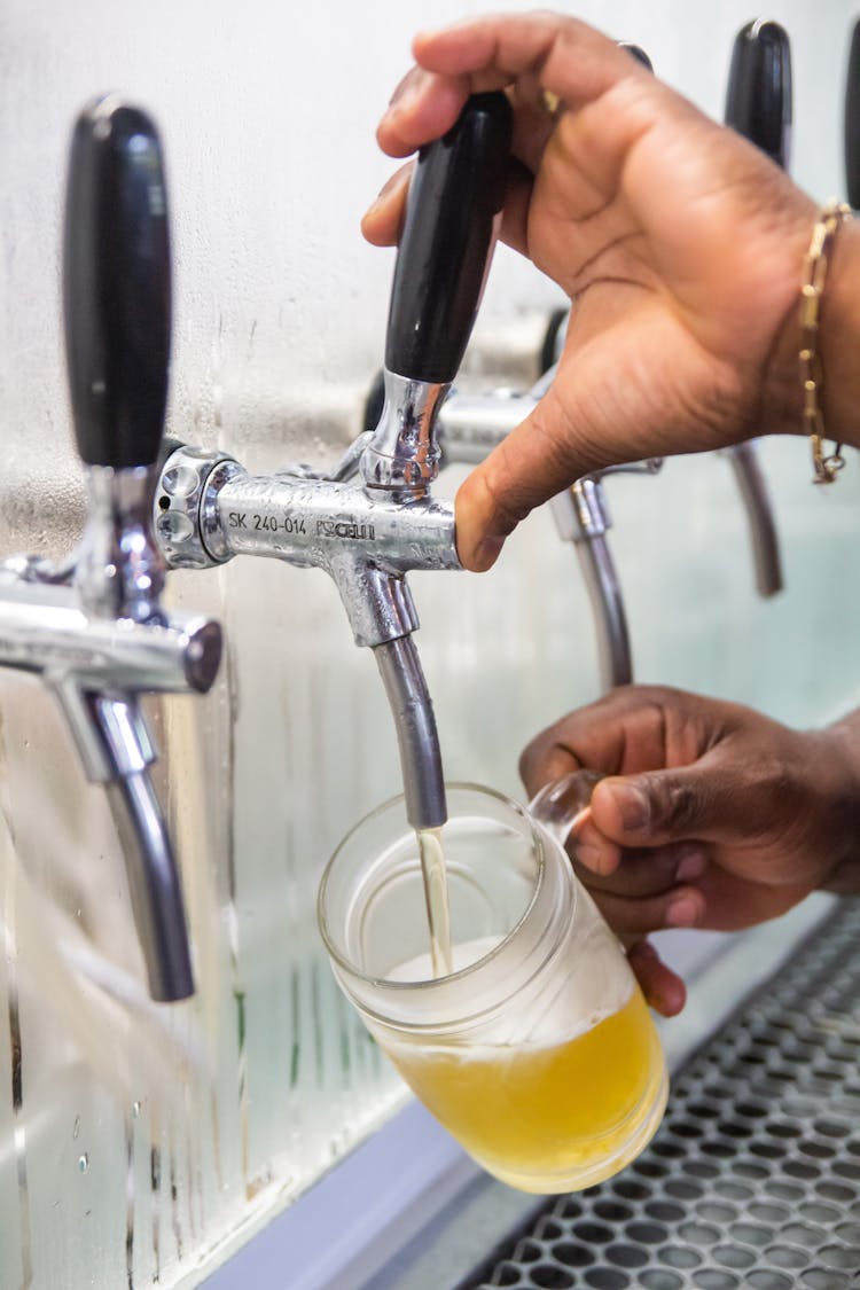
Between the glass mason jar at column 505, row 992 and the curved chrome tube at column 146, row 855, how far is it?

Close to 5.4 inches.

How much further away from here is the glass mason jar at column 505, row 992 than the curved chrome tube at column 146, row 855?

About 3.6 inches further away.

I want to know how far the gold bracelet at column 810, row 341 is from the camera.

The depth is 22.8 inches.

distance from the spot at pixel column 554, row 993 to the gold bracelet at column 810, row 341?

~7.9 inches

